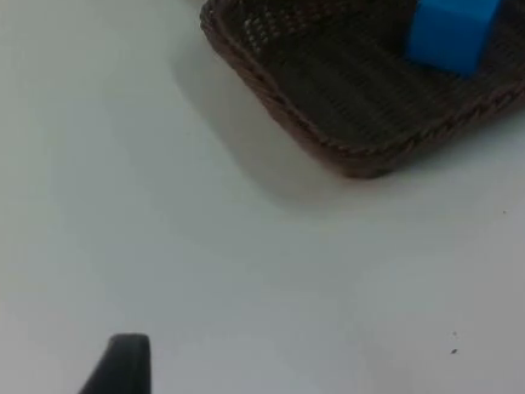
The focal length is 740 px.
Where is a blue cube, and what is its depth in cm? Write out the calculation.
Location: (458, 3)
Endpoints: (417, 7), (490, 31)
Span in pixels = √((490 - 417)² + (31 - 7)²) = 77 px
Real span ≈ 5.1 cm
Distance from the camera = focal length × real span / span in pixels = 740 × 5.1 / 77 = 49.0 cm
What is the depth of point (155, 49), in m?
0.606
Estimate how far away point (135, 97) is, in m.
0.571
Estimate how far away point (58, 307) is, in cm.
45.7
